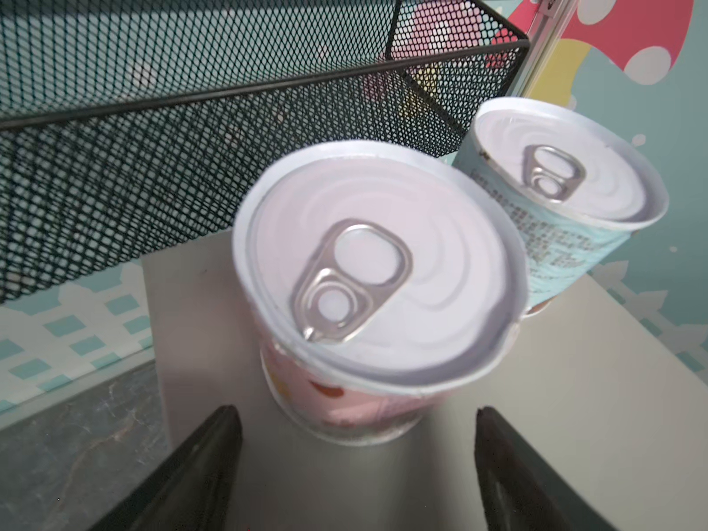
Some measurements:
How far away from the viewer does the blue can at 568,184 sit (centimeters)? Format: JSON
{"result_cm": 11}
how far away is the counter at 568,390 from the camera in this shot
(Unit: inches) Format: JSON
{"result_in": 5}
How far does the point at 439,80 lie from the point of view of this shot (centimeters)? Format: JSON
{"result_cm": 18}
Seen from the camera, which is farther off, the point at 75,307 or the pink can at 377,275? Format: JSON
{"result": "point at 75,307"}
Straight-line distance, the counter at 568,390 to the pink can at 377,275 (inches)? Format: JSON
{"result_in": 4}
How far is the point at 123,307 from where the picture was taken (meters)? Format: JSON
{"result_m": 0.40}
